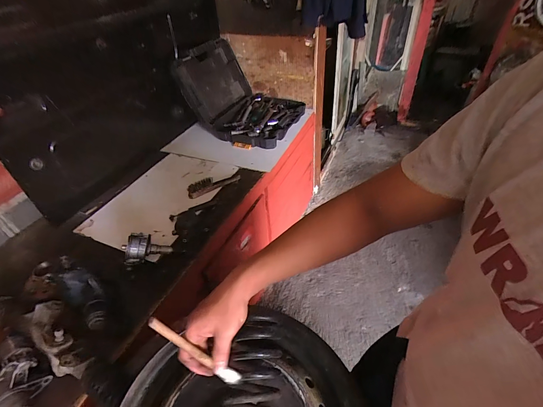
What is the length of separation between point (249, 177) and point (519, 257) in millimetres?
990

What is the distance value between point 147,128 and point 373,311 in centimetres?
136.9

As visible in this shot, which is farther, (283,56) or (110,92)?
(283,56)

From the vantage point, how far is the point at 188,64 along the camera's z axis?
4.099 feet

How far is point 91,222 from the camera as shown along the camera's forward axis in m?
0.965

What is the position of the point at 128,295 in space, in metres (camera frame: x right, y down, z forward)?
(-0.393, 0.252, 0.768)

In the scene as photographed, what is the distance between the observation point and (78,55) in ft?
3.107

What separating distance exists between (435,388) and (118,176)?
1.245 m

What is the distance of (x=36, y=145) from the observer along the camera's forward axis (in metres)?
0.868

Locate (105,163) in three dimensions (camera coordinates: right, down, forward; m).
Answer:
(-0.662, -0.160, 1.116)

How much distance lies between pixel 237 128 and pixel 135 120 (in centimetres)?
44.2

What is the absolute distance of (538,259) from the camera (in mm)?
185

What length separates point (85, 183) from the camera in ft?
3.413

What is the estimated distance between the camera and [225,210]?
1.011m

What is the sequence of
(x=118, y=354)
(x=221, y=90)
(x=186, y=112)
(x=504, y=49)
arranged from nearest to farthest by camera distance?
(x=118, y=354), (x=186, y=112), (x=221, y=90), (x=504, y=49)

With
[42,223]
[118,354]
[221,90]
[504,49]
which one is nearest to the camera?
[118,354]

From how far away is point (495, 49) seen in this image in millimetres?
1926

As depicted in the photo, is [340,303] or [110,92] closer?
[110,92]

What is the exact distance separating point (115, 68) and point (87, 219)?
568 millimetres

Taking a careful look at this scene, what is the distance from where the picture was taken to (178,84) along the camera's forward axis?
1236 mm

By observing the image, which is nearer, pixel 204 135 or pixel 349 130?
pixel 204 135

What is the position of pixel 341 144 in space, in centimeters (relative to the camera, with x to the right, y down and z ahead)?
(60.5, -50.9, 241.5)

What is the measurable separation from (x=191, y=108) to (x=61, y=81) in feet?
1.765
